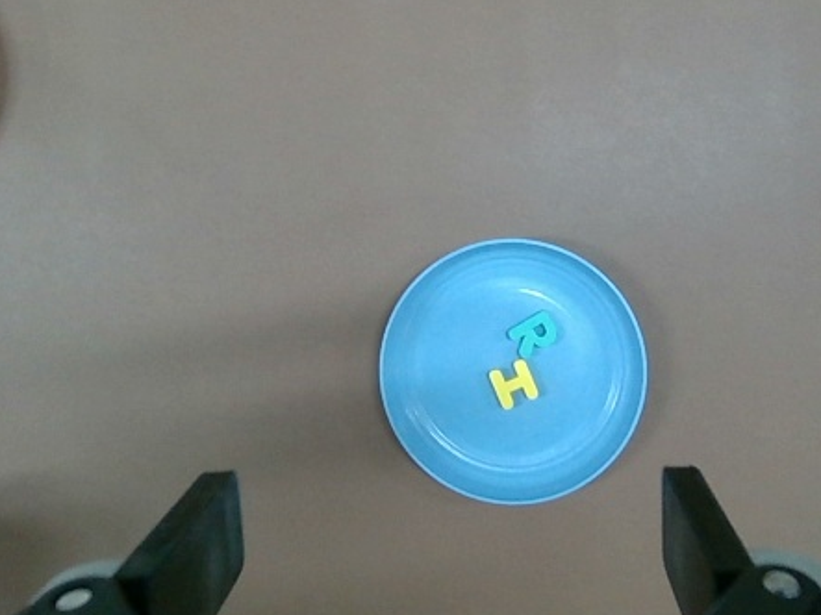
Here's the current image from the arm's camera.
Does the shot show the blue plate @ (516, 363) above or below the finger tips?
above
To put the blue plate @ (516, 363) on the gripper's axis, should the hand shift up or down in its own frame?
down
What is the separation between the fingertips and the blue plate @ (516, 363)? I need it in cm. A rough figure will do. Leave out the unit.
38
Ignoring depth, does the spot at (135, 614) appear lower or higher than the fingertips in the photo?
lower
